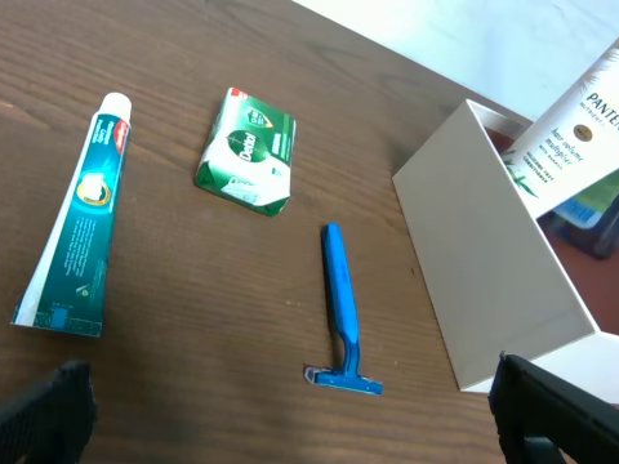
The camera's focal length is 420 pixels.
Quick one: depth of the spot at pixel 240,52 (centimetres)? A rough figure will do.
around 39 cm
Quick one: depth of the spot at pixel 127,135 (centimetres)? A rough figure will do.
around 23 cm
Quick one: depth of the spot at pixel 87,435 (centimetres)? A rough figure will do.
around 9 cm
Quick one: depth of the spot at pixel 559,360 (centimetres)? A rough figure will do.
around 23 cm
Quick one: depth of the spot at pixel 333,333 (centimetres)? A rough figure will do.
around 25 cm
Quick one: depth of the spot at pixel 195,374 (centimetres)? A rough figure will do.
around 19 cm
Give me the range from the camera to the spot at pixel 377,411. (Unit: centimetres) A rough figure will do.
around 23 cm
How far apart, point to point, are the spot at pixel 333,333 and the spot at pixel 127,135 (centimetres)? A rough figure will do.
around 17 cm
